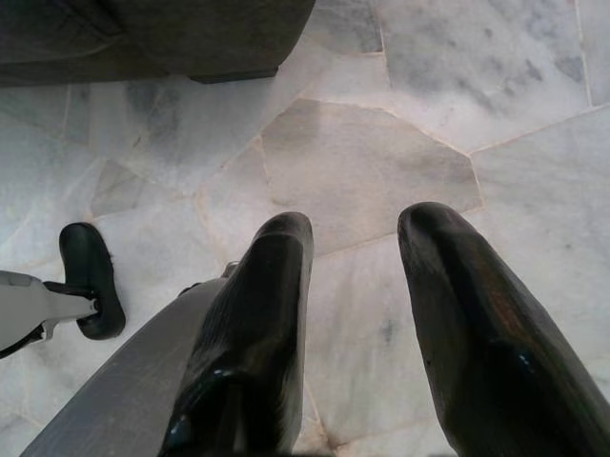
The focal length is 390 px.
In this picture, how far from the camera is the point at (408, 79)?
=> 63 cm
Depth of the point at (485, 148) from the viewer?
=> 64 cm
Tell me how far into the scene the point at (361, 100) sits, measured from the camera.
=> 63 cm
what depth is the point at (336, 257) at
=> 63 cm
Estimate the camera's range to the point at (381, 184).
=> 63 cm
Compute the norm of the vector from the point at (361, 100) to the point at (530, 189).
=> 32 cm
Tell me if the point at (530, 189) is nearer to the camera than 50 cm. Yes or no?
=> No
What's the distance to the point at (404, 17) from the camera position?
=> 63 cm
